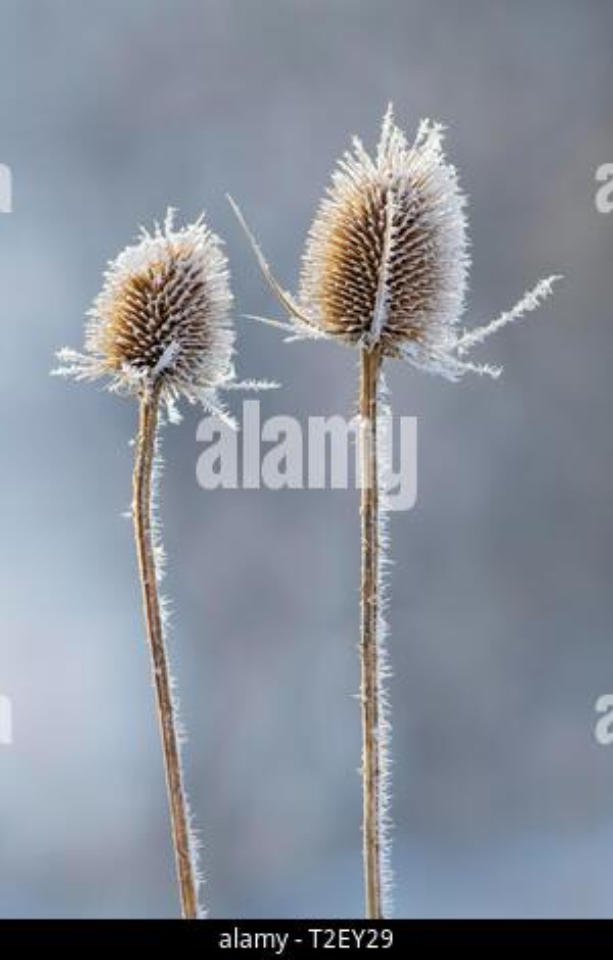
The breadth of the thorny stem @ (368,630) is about 0.5cm.
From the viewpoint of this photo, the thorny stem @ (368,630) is 57.3cm away.
